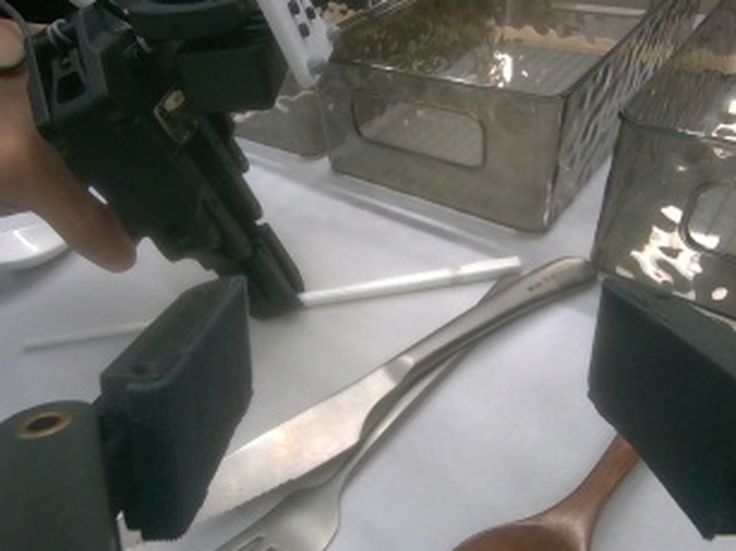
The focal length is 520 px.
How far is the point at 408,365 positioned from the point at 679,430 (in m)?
0.145

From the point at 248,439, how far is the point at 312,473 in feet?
0.102

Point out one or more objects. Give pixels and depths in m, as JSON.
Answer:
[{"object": "knife", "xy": [370, 418], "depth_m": 0.203}]

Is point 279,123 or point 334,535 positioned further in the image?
point 279,123

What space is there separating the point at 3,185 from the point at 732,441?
21.7 centimetres

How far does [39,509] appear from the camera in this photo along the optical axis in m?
0.049

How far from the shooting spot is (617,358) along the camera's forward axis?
0.092m

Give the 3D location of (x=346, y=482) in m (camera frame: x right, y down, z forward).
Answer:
(-0.008, 0.074, 0.185)

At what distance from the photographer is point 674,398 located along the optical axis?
7.8cm

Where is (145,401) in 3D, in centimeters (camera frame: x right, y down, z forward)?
(-2.8, 1.6, 6.5)

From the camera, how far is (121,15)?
6.32 inches

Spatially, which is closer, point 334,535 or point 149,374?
point 149,374

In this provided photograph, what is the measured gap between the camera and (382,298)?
0.830 feet

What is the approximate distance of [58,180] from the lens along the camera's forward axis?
0.622 ft

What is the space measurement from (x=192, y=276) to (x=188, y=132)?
0.114 m

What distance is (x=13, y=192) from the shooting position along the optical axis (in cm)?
18.6

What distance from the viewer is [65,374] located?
0.240 metres

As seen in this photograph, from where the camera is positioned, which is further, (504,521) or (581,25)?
(581,25)
